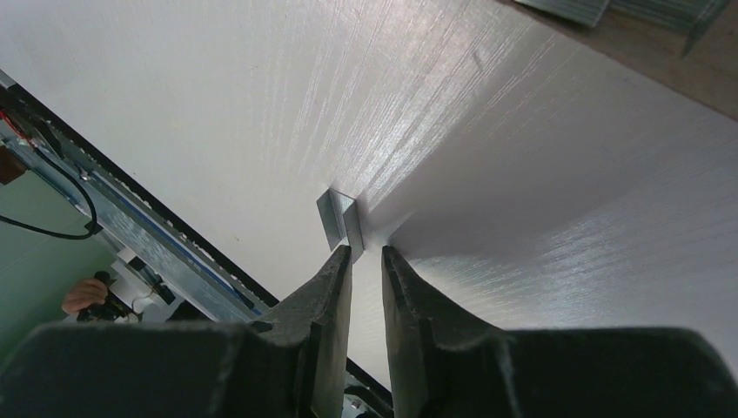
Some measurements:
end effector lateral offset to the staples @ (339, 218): left 11 millimeters
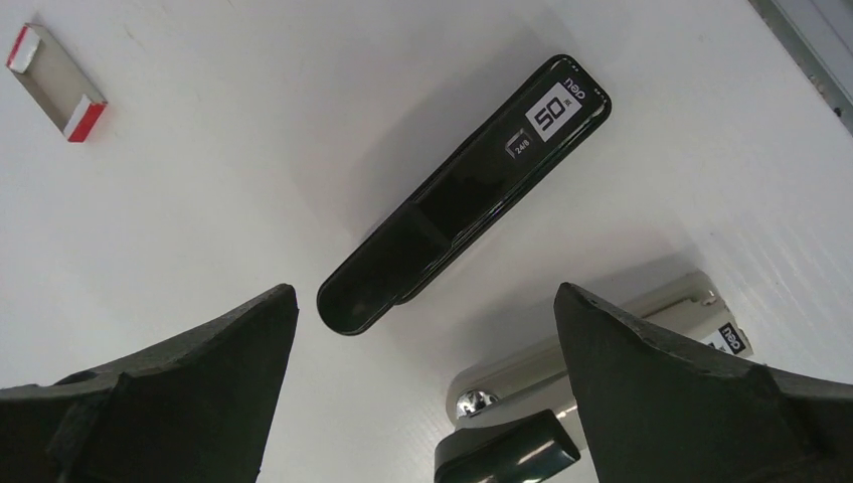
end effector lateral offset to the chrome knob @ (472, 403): right 25 millimeters
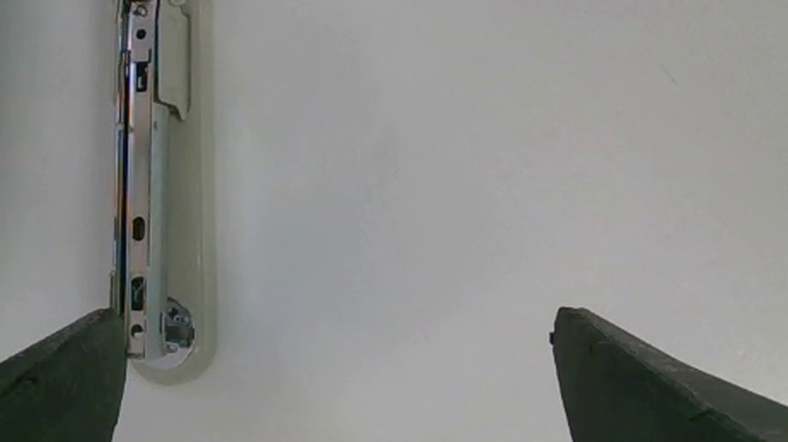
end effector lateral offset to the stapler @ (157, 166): left 67 millimeters
